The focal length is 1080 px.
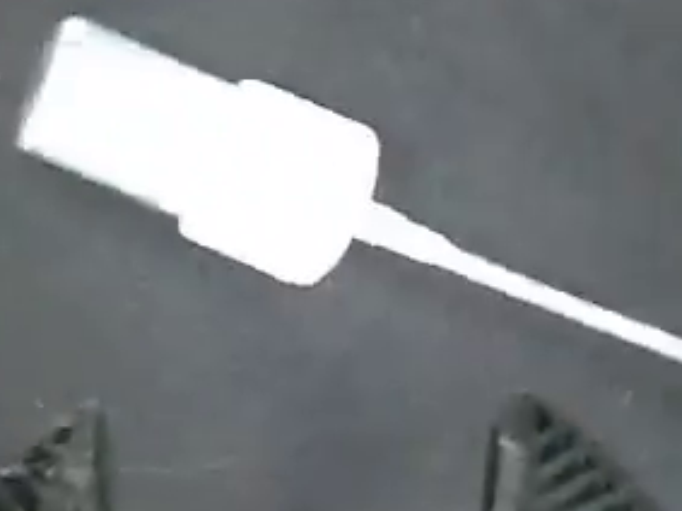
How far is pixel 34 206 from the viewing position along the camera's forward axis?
0.169 m

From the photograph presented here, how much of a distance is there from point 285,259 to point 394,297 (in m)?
0.021

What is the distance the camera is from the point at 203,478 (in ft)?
0.640

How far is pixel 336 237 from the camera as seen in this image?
7.12 inches

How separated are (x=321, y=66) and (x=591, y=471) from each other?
81 mm

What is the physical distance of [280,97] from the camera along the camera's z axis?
17.0 centimetres

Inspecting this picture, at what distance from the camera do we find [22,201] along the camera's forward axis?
168 millimetres

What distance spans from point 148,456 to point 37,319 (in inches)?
1.31

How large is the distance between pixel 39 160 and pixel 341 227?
50 millimetres

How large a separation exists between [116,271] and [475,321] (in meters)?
0.064

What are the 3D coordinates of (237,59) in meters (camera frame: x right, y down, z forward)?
(-0.016, -0.030, 0.167)

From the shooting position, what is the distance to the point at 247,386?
0.622ft

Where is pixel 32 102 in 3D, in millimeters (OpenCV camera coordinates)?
(-47, -23, 163)

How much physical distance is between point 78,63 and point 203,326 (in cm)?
4.9

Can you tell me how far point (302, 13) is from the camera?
0.546 ft

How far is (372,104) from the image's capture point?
175 mm

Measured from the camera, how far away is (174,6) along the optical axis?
0.531 ft

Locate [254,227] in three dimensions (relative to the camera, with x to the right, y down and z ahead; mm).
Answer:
(-14, -5, 177)
